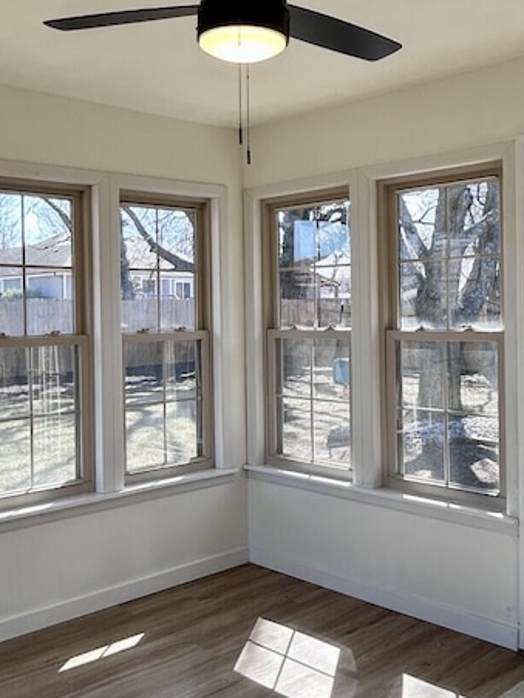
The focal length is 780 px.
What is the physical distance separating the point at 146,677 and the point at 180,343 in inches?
72.7

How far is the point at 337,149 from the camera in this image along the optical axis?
4.18 meters

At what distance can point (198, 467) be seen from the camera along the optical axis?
4590mm

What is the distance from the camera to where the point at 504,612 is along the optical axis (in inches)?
144

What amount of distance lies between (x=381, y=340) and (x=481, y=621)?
1.41m

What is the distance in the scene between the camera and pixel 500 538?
365 cm

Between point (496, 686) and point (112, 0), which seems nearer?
point (112, 0)

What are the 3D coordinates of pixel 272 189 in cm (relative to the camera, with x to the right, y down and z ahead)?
(6, -93, 450)

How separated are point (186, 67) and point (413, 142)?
1.19 meters

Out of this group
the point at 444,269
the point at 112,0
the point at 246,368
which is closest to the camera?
the point at 112,0

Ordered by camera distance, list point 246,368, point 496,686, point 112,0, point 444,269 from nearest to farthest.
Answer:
point 112,0
point 496,686
point 444,269
point 246,368

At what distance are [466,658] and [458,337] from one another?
1439mm

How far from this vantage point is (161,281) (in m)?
4.39

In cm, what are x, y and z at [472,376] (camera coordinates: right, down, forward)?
(100, 13, 382)

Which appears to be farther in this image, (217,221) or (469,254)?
(217,221)

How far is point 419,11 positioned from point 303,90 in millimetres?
1046

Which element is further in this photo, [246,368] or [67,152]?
[246,368]

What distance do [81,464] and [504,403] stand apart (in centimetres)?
211

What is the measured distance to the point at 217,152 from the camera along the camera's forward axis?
4.53m

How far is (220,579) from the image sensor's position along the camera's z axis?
4461 mm

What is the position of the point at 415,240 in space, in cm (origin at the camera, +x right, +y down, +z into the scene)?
(77, -55, 400)

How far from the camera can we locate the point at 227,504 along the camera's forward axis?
465 cm

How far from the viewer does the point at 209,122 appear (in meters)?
4.45
